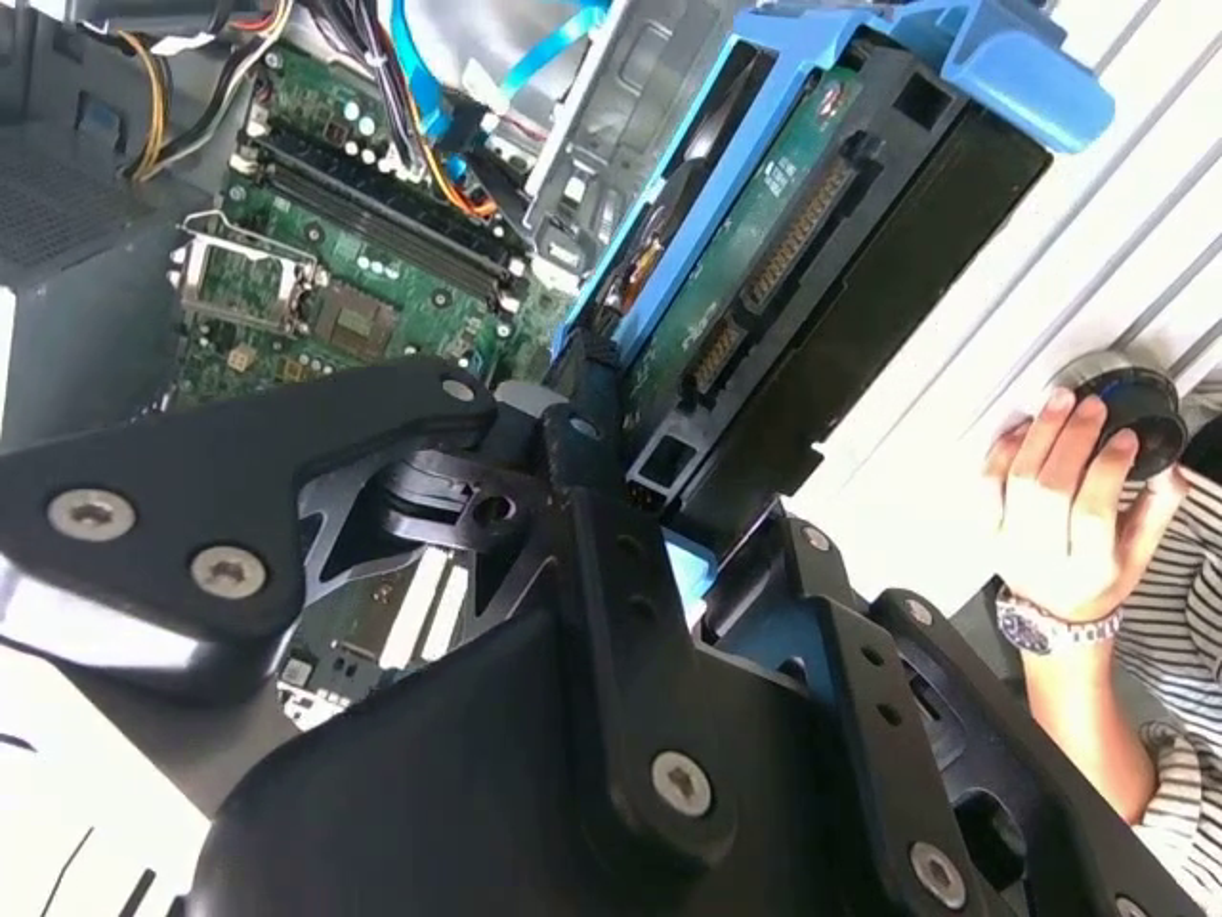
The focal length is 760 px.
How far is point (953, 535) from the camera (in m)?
0.513
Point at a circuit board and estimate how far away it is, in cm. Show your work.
Location: (808, 132)
Endpoints: (625, 423), (847, 71)
Apparent span = sqrt((847 - 625)^2 + (423 - 71)^2) = 416 px
Physical span: about 6.5 cm
Distance from the camera = focal length * physical span / apparent span = 760 * 6.5 / 416 = 11.9 cm
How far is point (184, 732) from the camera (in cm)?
6.2
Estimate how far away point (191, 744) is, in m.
0.061
